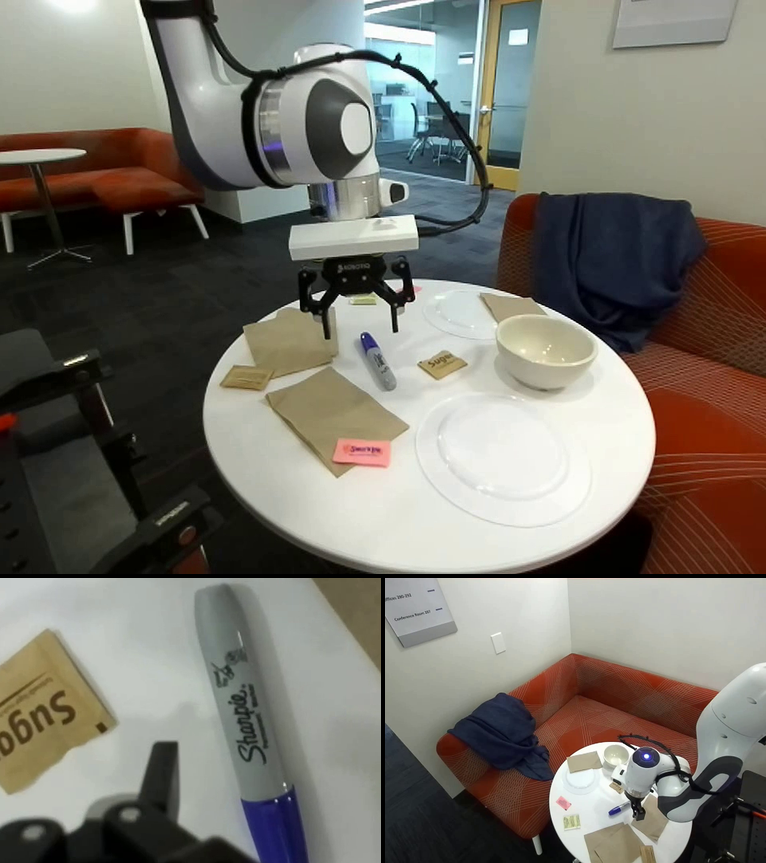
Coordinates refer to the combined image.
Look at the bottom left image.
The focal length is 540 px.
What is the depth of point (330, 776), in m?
0.230
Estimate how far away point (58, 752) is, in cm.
23.2
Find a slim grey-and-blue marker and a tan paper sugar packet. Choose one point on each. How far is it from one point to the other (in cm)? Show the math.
Slim grey-and-blue marker: pixel (250, 728), depth ~ 21.3 cm
Tan paper sugar packet: pixel (29, 712), depth ~ 22.5 cm
Offset across the image ~ 9.2 cm
Depth offset = 22.5 - 21.3 = 1.2 cm
Total distance = sqrt(offset across the image**2 + depth offset**2) = sqrt(9.2**2 + 1.2**2) = 9.3 cm
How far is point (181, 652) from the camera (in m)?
0.218
